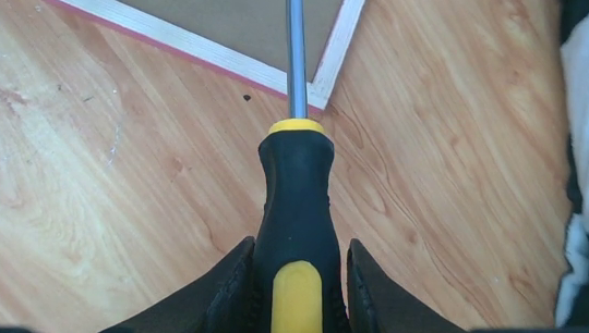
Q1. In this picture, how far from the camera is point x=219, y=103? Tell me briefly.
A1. Close to 33.5 centimetres.

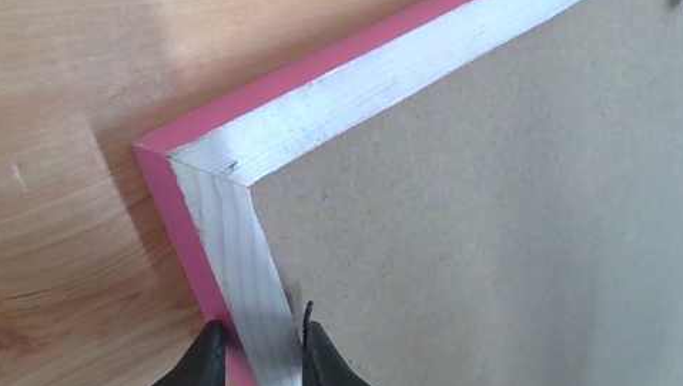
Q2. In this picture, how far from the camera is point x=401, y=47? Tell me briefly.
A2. Close to 15.1 centimetres.

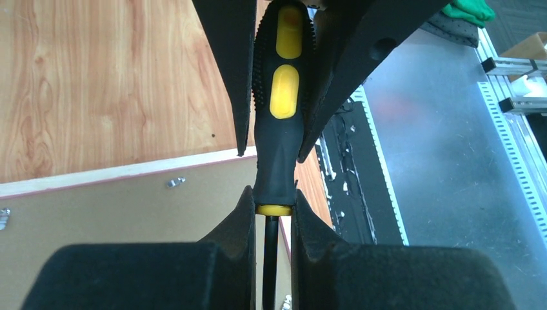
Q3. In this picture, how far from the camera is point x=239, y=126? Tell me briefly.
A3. Close to 12.8 centimetres.

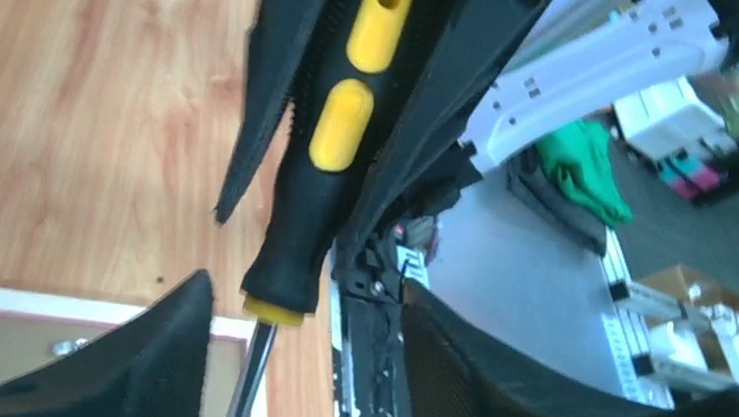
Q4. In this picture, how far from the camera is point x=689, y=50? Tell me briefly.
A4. Close to 42.9 centimetres.

